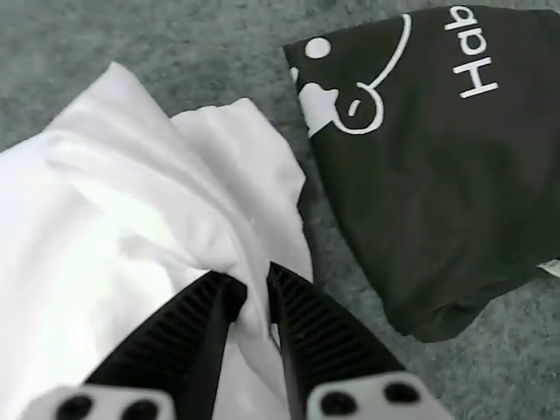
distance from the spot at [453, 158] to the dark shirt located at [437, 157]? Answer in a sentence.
As the crow flies, the spot at [453, 158] to the dark shirt located at [437, 157] is 0.3 inches.
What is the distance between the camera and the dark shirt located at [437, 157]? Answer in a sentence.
In camera coordinates, the dark shirt located at [437, 157] has a depth of 7.2 inches.
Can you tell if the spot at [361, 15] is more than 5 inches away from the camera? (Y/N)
Y
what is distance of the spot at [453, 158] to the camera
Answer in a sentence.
The distance from the camera to the spot at [453, 158] is 7.2 inches.
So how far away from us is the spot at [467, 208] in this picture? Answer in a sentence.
The spot at [467, 208] has a depth from the camera of 7.1 inches.
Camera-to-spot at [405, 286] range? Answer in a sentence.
Looking through the camera, the spot at [405, 286] is about 7.0 inches away.
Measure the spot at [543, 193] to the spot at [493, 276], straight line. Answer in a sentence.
A straight line from the spot at [543, 193] to the spot at [493, 276] would be 1.8 inches long.
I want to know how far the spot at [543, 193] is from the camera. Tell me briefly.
The camera depth at the spot at [543, 193] is 7.2 inches.
